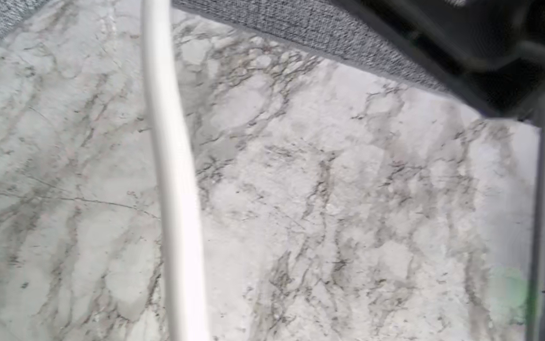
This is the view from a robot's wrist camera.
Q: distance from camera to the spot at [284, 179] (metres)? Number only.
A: 0.412
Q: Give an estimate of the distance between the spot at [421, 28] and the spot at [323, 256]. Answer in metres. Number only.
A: 0.298
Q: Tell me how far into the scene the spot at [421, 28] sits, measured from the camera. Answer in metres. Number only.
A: 0.087
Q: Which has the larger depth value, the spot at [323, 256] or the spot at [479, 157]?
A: spot at [479, 157]
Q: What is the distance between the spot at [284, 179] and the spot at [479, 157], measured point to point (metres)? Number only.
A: 0.235
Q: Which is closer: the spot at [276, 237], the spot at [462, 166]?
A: spot at [276, 237]
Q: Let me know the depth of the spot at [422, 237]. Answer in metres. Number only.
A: 0.402
